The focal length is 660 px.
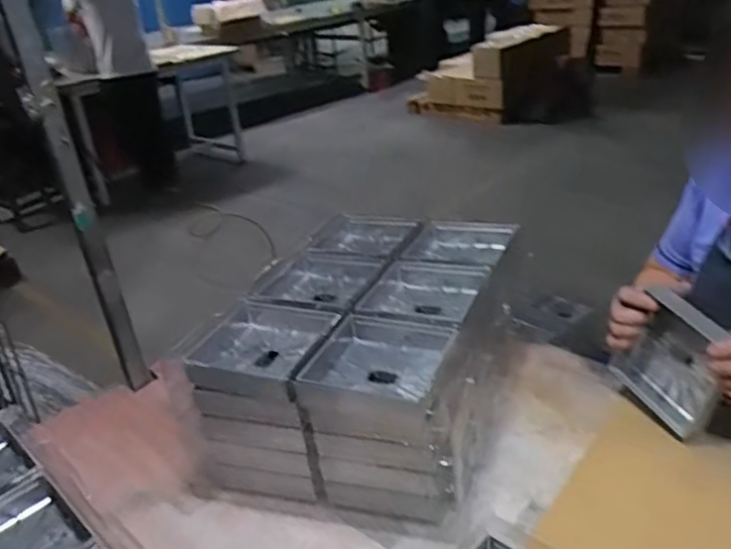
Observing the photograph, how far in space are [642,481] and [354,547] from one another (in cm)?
34.4

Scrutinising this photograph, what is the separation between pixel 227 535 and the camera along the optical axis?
75.7cm

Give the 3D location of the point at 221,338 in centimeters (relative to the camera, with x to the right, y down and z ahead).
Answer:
(-17.9, 7.9, 81.8)

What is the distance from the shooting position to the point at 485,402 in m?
0.910

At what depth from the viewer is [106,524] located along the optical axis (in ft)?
2.151

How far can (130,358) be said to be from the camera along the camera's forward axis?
3.515 ft

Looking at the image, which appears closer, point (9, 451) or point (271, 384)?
point (271, 384)

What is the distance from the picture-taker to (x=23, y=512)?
0.706m

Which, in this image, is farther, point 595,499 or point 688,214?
point 688,214

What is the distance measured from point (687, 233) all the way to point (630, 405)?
0.953 feet

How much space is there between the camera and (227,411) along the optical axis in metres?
0.783

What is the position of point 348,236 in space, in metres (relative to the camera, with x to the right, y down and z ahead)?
(-0.029, -0.064, 1.107)

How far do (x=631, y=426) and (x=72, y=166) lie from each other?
32.24 inches

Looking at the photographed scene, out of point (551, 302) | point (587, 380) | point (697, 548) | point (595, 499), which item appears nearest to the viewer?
point (697, 548)

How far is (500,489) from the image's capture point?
2.536 ft

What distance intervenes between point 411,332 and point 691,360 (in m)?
0.353

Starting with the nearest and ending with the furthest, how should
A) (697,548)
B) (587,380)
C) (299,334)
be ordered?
(697,548) < (299,334) < (587,380)

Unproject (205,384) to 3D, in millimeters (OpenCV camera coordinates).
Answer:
(-185, 127, 763)

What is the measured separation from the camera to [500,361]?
1.002 metres

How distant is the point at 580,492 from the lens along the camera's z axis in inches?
30.21

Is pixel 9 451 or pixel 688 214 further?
pixel 688 214

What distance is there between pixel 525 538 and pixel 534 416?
211 millimetres

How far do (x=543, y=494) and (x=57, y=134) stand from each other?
78.4cm
